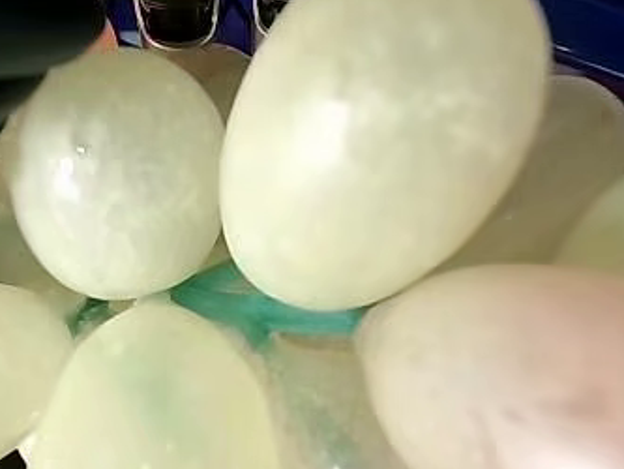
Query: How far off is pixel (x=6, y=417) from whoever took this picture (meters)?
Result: 0.082 m.
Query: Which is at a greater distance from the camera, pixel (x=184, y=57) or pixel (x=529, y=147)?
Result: Pixel (x=184, y=57).
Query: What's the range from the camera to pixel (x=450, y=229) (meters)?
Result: 0.072 m.
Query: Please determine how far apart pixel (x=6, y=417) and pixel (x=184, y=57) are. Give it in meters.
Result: 0.073 m.
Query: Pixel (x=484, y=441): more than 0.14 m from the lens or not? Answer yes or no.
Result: No.
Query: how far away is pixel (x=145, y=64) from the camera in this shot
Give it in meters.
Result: 0.077 m.
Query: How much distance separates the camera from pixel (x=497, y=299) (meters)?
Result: 0.070 m.
